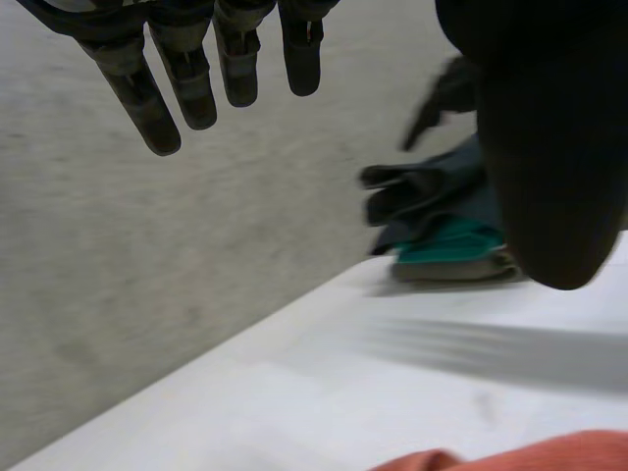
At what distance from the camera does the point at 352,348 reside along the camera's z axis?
48.1 cm

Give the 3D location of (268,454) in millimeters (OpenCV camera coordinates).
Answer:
(-41, 191, 338)

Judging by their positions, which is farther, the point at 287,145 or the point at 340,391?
the point at 287,145

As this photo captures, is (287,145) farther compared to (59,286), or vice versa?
(287,145)

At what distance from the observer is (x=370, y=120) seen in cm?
101.3

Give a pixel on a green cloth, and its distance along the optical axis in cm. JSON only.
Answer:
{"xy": [446, 245], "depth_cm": 52.6}

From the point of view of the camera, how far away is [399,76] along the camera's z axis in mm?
1110

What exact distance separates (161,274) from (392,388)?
44.8 centimetres

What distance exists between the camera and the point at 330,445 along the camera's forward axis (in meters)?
0.322

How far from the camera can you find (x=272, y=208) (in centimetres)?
80.4

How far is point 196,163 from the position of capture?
2.339 ft

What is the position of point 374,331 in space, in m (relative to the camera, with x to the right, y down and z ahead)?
(0.079, 0.122, 0.510)

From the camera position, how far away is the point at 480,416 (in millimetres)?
295

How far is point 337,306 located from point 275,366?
0.609 feet

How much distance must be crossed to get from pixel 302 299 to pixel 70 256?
42.0 cm

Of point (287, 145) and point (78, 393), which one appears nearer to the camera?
point (78, 393)

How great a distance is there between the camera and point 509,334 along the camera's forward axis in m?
0.391

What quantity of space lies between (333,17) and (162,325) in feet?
2.729
